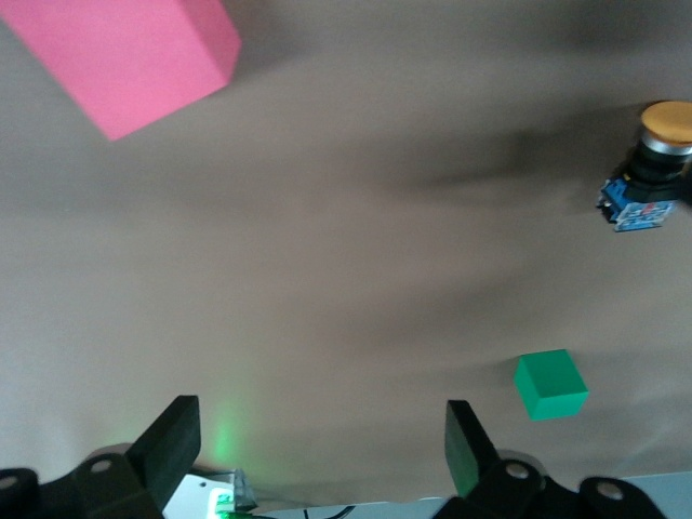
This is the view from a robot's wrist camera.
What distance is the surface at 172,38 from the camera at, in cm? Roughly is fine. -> About 15cm.
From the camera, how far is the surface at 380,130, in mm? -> About 250mm.
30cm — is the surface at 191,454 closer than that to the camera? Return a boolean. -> True
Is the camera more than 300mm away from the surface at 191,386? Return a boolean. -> True
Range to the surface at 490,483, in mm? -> About 99mm.
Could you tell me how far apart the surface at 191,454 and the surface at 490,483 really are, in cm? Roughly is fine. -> About 10cm.
